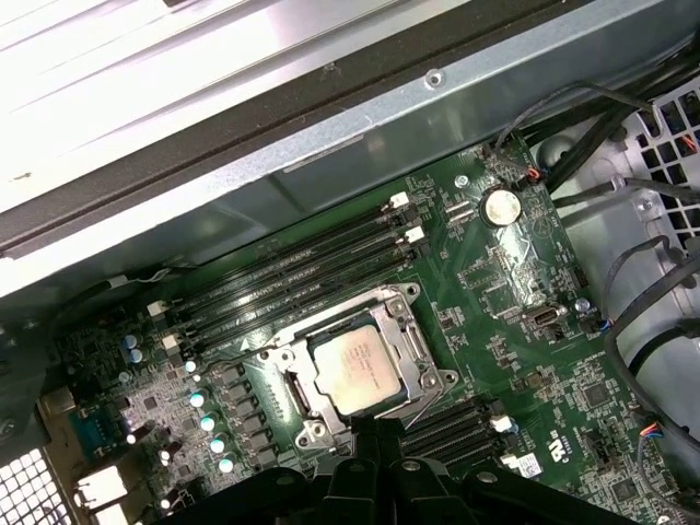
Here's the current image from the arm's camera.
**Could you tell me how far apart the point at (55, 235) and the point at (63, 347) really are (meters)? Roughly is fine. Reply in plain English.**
The vector from the point at (55, 235) to the point at (63, 347) has a length of 0.19 m.

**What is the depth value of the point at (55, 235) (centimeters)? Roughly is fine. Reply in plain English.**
The point at (55, 235) appears at a camera distance of 11 cm.

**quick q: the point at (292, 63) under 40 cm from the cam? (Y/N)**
Y.

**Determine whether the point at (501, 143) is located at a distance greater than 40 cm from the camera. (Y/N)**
N.

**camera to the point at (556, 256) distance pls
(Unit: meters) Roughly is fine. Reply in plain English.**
The camera is separated from the point at (556, 256) by 0.25 m.

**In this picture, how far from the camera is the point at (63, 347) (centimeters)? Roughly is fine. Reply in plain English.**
Looking through the camera, the point at (63, 347) is about 26 cm away.

